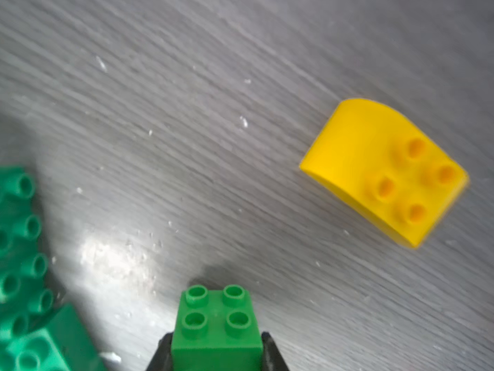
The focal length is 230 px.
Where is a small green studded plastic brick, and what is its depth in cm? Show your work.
Position in the image: (215, 347)
Edges: (171, 351), (262, 351)
Apparent size = 262 - 171 = 91 px
Real size ~ 3.1 cm
Depth = focal length * real size / apparent size = 230 * 3.1 / 91 = 7.8 cm
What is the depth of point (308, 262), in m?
0.112
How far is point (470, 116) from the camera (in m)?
0.103
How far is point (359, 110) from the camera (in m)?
0.089
